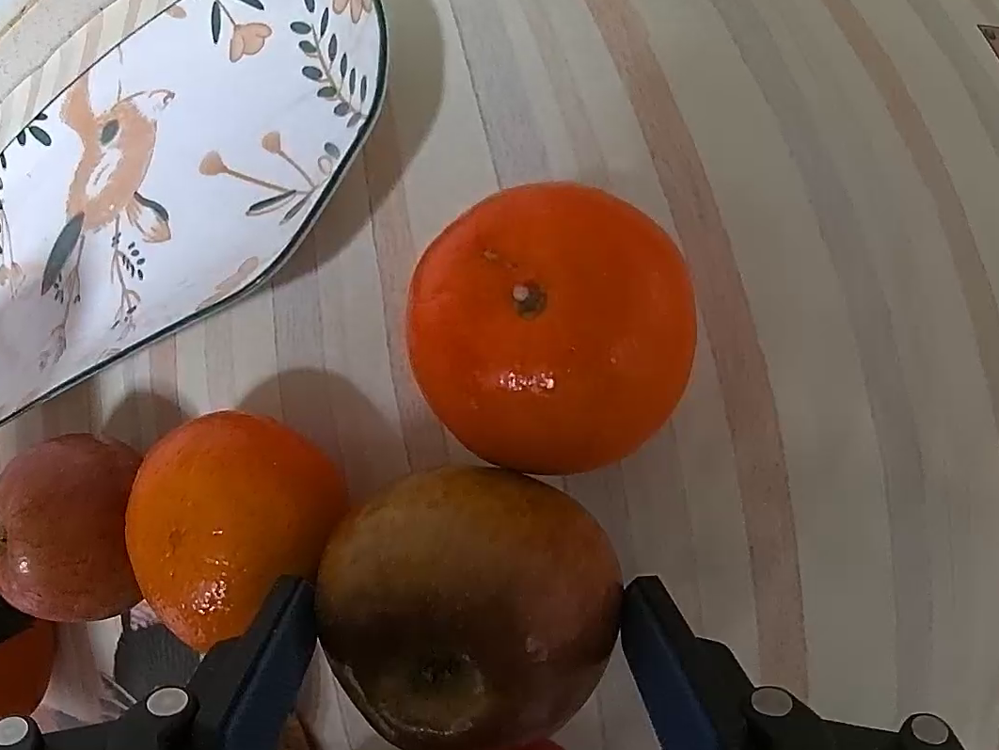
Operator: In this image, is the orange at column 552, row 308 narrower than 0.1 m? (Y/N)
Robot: Y
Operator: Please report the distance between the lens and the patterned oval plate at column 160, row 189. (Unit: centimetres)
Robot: 18.7
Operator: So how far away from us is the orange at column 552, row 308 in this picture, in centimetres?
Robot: 10.1
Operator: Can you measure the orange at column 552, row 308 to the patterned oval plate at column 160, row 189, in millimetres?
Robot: 173
